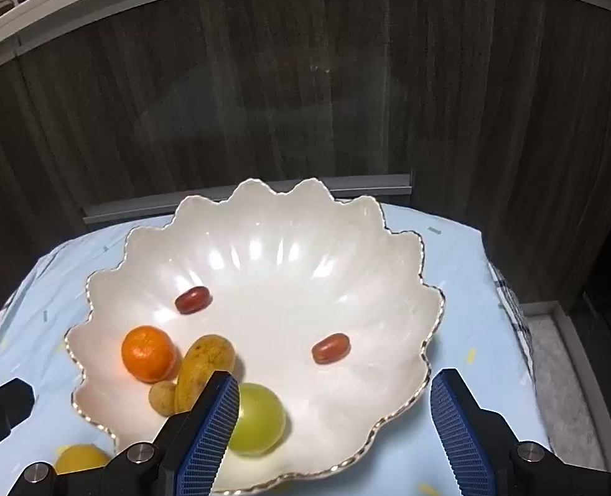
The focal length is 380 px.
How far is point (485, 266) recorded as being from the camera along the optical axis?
1.090ft

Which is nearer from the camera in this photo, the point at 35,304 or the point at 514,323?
the point at 514,323

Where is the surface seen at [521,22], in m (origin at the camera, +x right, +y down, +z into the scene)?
(0.278, -0.310, 0.389)

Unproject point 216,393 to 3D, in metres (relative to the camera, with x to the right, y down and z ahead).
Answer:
(-0.026, 0.040, 0.101)

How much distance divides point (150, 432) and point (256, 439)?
0.283 feet

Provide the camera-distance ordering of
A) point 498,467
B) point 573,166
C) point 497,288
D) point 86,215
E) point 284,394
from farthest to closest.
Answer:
1. point 86,215
2. point 573,166
3. point 497,288
4. point 284,394
5. point 498,467

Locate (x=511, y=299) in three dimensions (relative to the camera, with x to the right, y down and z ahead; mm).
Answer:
(191, 46, 318)

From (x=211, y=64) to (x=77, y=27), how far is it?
216 mm

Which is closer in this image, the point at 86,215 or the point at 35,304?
the point at 35,304

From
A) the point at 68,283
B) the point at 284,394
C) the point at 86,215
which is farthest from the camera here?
the point at 86,215

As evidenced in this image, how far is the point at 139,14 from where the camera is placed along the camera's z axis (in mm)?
405

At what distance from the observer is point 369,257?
32.2 cm

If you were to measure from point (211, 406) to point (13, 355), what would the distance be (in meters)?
0.38

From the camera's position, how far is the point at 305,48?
44.7 cm

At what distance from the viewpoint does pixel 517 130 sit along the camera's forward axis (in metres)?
0.50

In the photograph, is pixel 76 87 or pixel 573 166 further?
pixel 573 166

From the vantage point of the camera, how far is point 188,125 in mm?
522

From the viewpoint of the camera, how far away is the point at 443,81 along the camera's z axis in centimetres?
46.4

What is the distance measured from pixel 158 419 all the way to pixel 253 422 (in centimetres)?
9.1

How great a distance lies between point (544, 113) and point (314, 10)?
14.31 inches

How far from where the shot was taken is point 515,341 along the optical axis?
0.27 metres

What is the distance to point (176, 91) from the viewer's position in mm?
485

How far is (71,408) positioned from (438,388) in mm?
317
